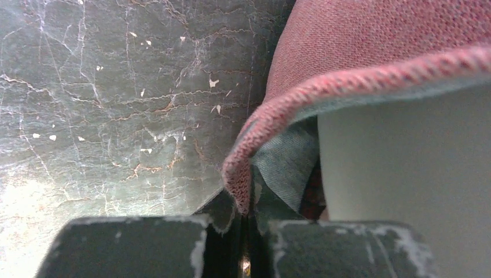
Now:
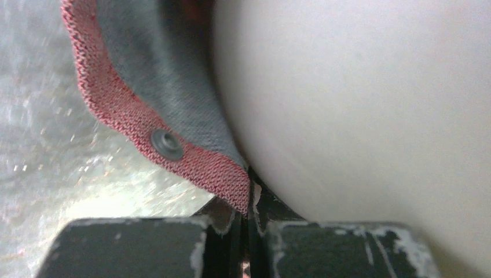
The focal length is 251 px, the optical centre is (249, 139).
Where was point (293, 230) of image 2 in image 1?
on the gripper
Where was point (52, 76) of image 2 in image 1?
out of view
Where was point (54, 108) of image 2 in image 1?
[127, 30]
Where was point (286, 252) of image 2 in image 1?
on the gripper
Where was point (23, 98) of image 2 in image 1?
out of view
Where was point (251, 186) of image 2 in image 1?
on the gripper
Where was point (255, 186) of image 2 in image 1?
on the gripper
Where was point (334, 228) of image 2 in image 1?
on the gripper
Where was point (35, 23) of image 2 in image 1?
out of view
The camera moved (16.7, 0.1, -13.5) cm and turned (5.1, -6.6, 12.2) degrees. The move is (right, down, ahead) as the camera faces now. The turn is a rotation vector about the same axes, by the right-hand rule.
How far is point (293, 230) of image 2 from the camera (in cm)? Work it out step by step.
In image 1: it moves with the camera, so can't triangulate
Depth ≈ 3.3 cm
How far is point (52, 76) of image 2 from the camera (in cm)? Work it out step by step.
In image 1: out of view, so can't triangulate
Depth ≈ 29.0 cm
